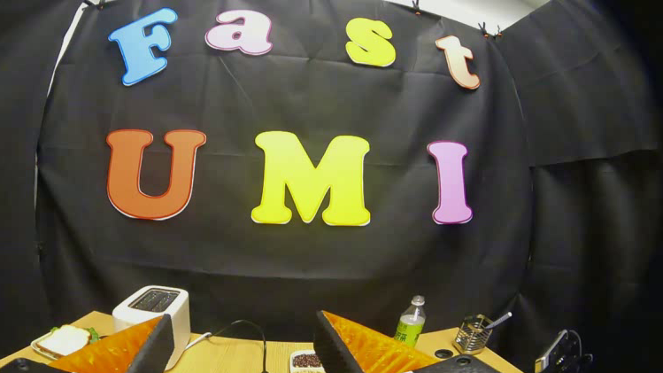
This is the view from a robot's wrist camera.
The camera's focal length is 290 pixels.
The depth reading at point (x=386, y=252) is 31.3 inches.
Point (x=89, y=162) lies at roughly 23.9 inches from the camera.
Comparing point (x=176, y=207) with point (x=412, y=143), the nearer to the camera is point (x=176, y=207).
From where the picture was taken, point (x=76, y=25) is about 23.0 inches away.
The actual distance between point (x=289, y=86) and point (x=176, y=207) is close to 20.9 inches.
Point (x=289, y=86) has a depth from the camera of 32.0 inches.
